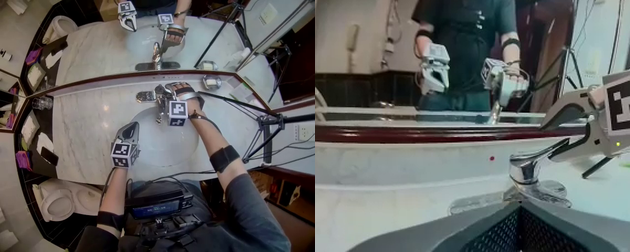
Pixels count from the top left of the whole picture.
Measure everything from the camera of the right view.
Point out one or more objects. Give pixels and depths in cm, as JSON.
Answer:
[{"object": "faucet", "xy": [525, 167], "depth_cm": 27.5}]

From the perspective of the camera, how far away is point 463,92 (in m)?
0.918

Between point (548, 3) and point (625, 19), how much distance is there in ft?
3.635

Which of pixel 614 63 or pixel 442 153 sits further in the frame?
pixel 614 63

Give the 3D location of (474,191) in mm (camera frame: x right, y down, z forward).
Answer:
(1, 141, 351)

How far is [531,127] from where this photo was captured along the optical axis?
0.390 m

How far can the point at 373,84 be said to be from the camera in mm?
1691

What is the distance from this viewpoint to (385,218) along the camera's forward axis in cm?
27.1

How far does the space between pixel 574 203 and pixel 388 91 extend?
7.407 ft

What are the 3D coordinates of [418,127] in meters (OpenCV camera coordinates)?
(-0.103, 0.004, 0.323)

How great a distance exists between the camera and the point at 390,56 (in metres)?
1.915

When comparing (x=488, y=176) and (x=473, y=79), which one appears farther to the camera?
(x=473, y=79)

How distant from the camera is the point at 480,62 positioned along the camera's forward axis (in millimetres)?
872

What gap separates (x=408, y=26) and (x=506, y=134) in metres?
2.096

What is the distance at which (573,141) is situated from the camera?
1.429 ft

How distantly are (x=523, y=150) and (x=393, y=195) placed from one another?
307 millimetres

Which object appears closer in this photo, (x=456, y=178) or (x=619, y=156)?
(x=456, y=178)

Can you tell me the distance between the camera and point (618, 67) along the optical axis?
648 mm
